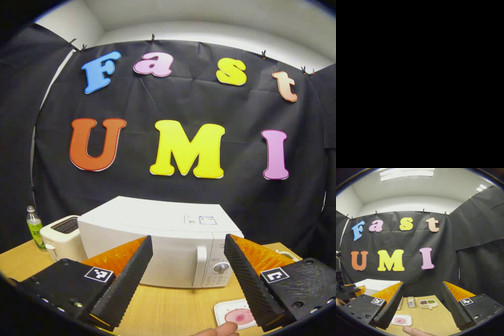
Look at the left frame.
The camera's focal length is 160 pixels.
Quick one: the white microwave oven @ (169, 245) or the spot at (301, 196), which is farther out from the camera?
The spot at (301, 196), by depth.
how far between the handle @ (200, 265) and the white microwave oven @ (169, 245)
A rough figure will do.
approx 9 cm
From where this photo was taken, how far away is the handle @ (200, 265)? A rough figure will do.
Roughly 29 cm from the viewpoint.
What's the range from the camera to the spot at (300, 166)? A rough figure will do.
It's about 64 cm away.
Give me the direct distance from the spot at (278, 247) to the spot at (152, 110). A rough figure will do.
About 96 cm apart.
